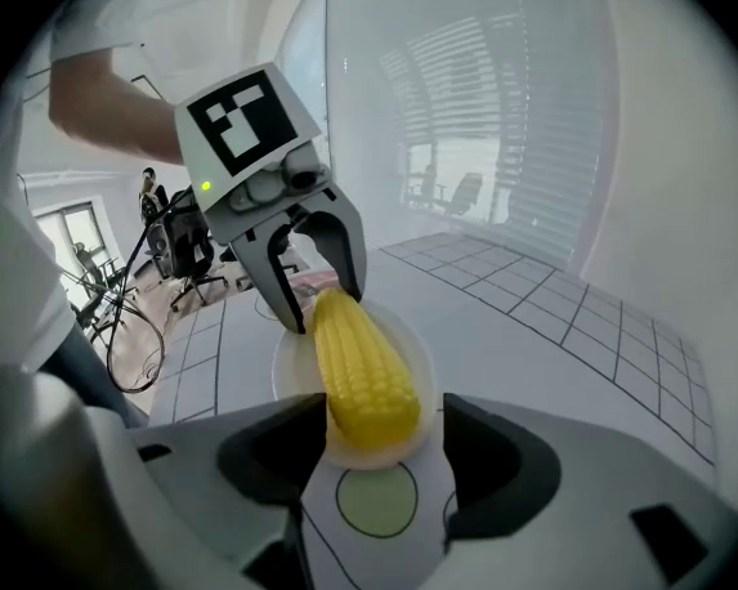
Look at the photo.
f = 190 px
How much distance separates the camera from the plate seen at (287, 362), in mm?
149 millimetres from the camera.

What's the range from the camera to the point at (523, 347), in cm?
The depth is 14.9 centimetres.

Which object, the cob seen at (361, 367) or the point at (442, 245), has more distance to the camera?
The point at (442, 245) is deeper.

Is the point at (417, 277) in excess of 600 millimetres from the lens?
nope

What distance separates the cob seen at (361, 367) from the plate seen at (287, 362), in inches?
It's about 3.3 inches.

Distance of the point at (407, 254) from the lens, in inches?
I'd estimate 14.1 inches.

